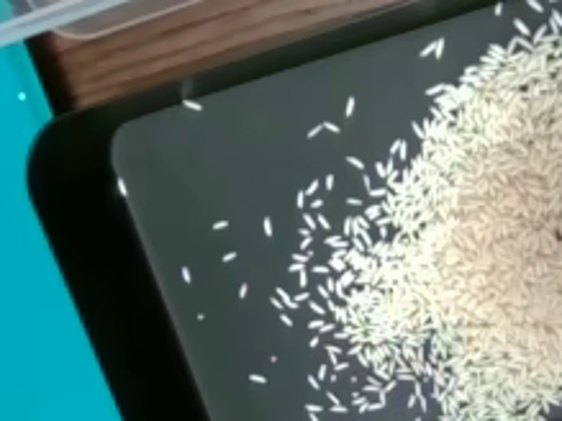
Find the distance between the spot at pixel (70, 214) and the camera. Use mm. 299 mm
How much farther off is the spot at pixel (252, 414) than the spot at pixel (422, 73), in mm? 57 mm
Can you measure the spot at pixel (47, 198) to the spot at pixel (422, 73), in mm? 134 mm
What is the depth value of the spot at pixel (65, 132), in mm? 287 mm
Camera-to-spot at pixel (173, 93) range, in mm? 293 mm
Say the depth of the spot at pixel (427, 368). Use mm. 305 mm
